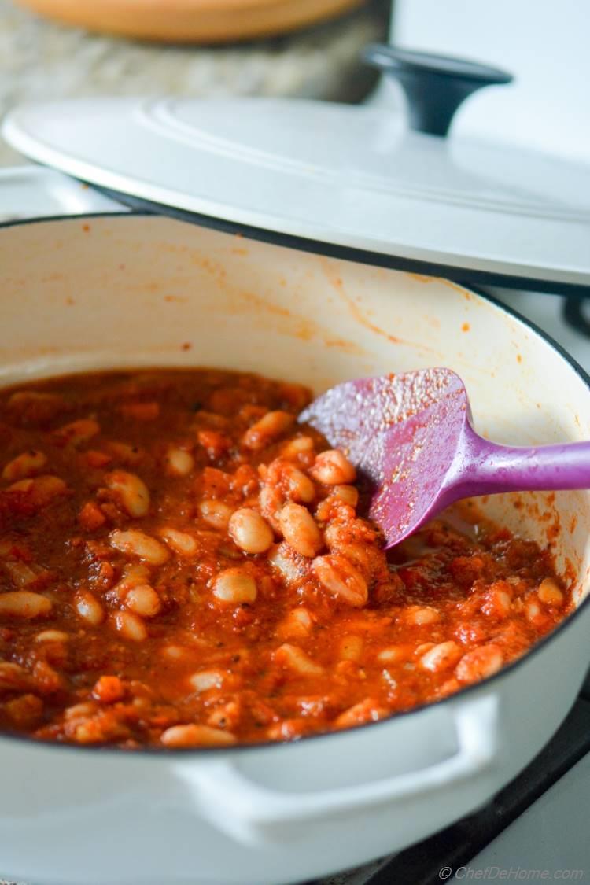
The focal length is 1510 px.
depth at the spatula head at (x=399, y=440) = 46.7 centimeters
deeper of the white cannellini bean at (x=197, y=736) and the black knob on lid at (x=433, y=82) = the black knob on lid
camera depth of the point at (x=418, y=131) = 52.4 centimeters
